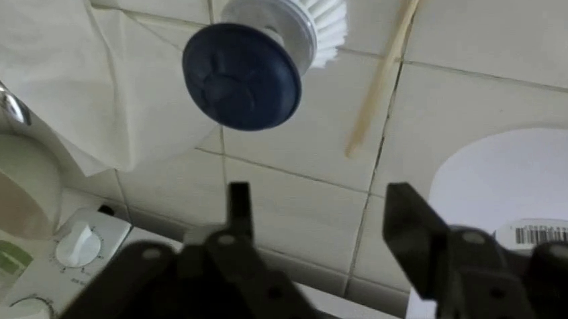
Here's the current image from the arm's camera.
What distance is the tiles @ (526,5) from the camera at? Report lengths in inches. Leave out the unit. -> 9.4
What is the Euclidean distance between the spot at (430,283) and the stick @ (398,39)? Report lengths in inches. Leave out the unit. -> 6.4
What is the distance between the camera and the stick @ (398,39)? Report lengths in inches. Leave out the unit. -> 10.6
How far apart, point to point, are the tiles @ (526,5) and the spot at (353,245)? Report lengths in inches. Leave out the unit. -> 9.0
Judging from the image, how far is the spot at (490,149) from the spot at (185,72)? Report lengths in inches. Leave out the unit. -> 6.8
Check the photo: how much farther is the spot at (413,177) than the spot at (430,283)? Report lengths in inches. Leave out the unit. -> 7.7
What's the as-the-crow-flies distance from the spot at (413,177) to the spot at (295,261)? Report lengths in inches. Leave out the unit. -> 6.4
Depth of the spot at (353,245) from the viewer? Report lengths in inches. Leave out the unit. -> 16.1
